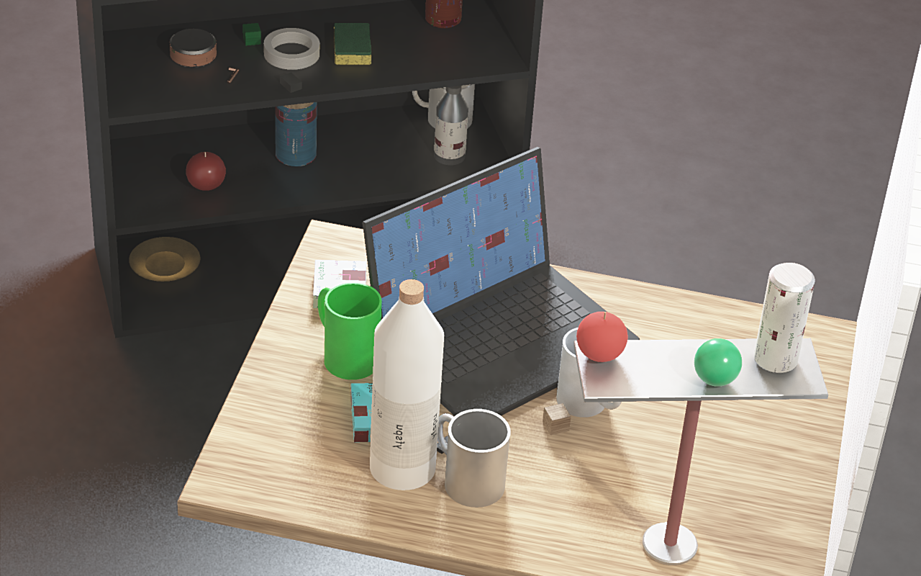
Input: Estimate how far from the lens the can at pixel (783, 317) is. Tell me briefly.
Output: Close to 2.43 m.
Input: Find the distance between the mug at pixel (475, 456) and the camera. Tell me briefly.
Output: It's 2.66 m away.
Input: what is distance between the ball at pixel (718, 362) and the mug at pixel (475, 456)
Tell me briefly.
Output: Around 0.39 m.
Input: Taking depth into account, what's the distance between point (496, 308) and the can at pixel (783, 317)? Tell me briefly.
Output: It comes to 0.67 m.
